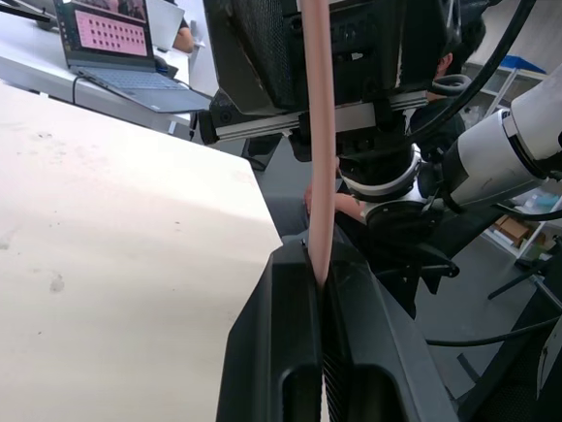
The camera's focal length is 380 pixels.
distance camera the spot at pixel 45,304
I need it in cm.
The camera is 24 centimeters from the spot at pixel 45,304.

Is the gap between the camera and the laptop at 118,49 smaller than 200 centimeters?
yes

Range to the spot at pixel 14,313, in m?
Close to 0.22 meters.

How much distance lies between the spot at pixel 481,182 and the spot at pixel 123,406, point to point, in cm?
I'd say 29 centimeters.

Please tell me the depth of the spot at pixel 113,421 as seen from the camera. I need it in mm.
Maybe 193 millimeters.

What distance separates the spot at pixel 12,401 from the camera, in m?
Its depth is about 0.18 meters.

